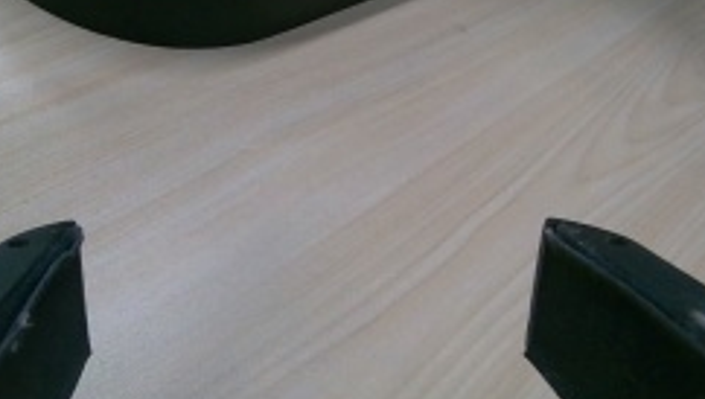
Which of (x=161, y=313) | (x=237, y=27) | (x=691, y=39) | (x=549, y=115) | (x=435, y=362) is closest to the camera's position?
(x=161, y=313)

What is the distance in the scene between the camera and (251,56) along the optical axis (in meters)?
0.226

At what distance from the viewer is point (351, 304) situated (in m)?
0.182

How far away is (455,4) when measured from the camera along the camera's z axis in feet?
0.959

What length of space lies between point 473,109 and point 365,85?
0.044m

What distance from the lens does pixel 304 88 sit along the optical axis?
0.226 m

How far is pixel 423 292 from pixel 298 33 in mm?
111

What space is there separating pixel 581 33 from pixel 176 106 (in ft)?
0.664

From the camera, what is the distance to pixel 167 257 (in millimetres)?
168

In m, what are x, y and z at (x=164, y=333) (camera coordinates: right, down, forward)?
(-0.048, 0.034, 0.156)

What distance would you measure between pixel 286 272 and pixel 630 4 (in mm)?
258

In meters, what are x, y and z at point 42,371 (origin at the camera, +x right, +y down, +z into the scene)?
(-0.040, 0.022, 0.075)

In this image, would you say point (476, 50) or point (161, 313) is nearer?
point (161, 313)

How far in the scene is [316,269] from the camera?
7.26 inches

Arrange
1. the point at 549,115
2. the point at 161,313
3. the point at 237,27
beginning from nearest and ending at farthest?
the point at 161,313
the point at 237,27
the point at 549,115

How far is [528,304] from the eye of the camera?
0.207 metres

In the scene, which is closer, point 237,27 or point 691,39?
point 237,27

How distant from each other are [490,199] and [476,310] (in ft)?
0.150

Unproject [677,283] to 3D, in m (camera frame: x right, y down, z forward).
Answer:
(0.039, 0.011, 0.084)

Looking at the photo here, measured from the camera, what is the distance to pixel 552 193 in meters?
0.241

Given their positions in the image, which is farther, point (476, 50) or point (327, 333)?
point (476, 50)

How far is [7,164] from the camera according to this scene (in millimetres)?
165

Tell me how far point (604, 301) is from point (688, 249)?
185 mm
